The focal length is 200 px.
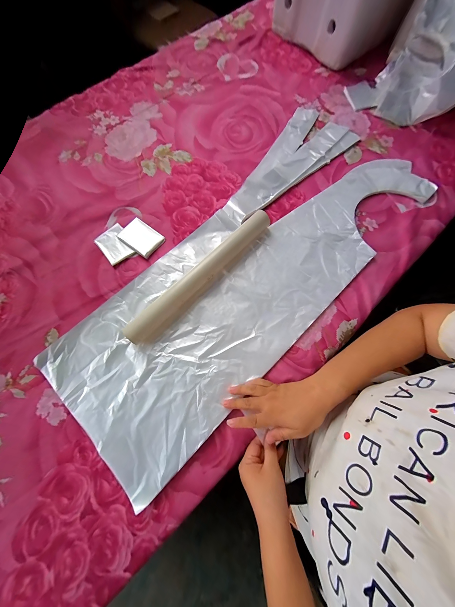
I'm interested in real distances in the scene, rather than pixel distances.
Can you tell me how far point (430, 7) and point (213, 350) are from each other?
3.032 feet

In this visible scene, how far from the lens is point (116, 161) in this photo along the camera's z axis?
0.50 metres

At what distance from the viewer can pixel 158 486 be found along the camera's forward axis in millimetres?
309

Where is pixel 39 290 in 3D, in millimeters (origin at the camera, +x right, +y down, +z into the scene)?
(-384, -28, 407)

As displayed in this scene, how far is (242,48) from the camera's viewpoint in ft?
2.01

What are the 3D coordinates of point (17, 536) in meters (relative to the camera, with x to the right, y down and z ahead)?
(-0.316, 0.350, 0.298)

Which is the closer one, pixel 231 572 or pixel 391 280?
pixel 391 280

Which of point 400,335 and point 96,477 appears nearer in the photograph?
point 400,335

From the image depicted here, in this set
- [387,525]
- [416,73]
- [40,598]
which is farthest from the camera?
[416,73]

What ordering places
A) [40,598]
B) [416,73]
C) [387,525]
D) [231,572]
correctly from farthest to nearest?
[231,572], [416,73], [40,598], [387,525]

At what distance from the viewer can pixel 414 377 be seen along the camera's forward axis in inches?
9.18

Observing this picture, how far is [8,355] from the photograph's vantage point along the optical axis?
1.220 ft

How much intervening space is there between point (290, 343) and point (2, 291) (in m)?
0.58

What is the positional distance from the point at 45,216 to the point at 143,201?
0.735ft

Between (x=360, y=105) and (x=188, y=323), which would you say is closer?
(x=188, y=323)

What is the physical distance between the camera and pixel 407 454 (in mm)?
182

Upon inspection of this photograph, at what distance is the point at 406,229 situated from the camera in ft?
1.45

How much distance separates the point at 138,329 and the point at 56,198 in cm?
40.4

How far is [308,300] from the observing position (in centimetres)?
39.5

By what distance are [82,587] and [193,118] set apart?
37.27 inches

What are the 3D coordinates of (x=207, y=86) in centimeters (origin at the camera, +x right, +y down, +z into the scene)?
(-5.7, -61.9, 56.6)

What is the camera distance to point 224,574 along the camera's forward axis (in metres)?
0.74

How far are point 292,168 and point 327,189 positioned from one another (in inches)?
3.89
